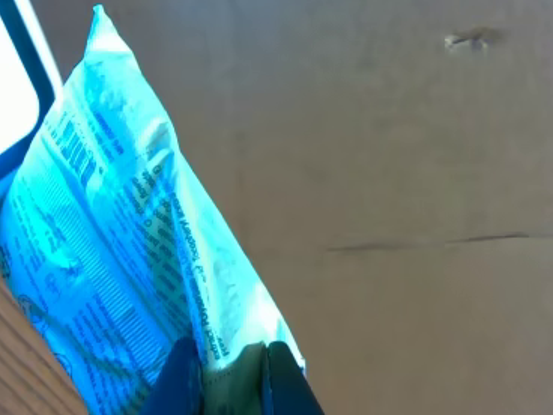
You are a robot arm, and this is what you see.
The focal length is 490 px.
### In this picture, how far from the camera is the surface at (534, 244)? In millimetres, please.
230 millimetres from the camera.

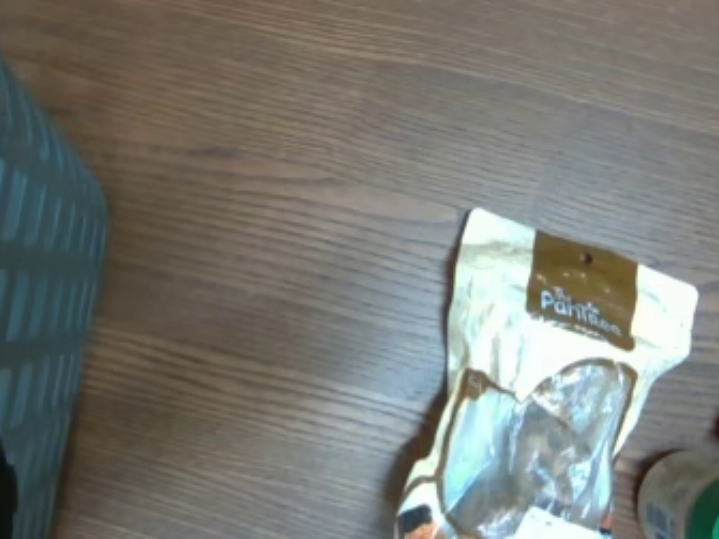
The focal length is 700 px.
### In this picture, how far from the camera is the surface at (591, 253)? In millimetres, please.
437 millimetres from the camera.

